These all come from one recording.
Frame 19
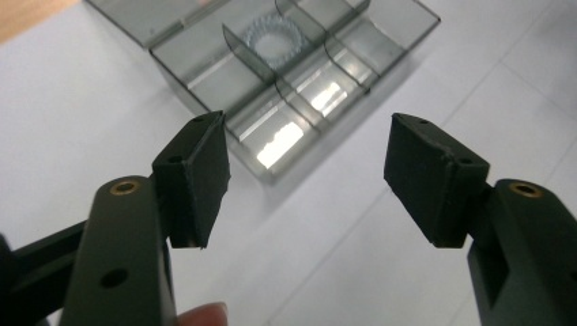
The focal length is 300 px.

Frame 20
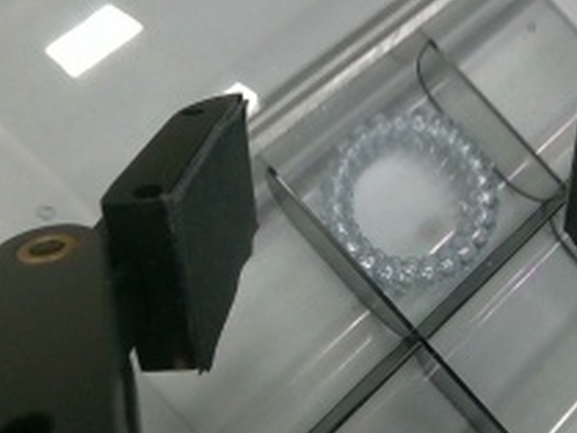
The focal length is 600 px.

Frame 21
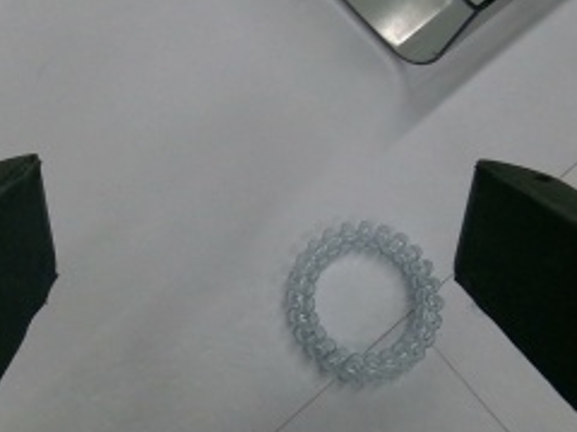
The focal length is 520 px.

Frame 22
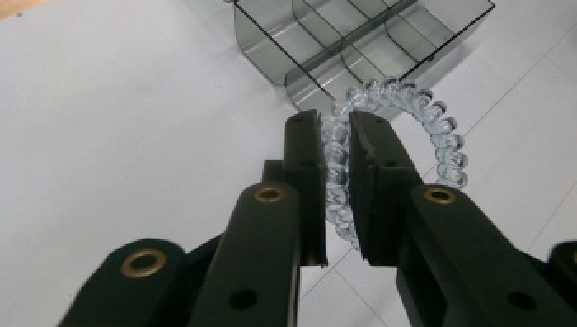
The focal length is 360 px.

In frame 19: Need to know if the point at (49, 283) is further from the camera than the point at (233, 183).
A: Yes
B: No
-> B: No
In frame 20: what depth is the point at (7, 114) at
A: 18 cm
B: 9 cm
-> A: 18 cm
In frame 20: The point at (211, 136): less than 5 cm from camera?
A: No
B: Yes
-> A: No
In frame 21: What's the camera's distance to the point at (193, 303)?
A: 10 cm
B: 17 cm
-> B: 17 cm
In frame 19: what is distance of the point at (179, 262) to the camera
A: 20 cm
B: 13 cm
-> A: 20 cm
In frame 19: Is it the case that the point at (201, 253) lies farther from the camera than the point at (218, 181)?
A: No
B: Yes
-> B: Yes
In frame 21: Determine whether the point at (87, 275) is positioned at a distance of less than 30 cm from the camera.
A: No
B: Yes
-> B: Yes
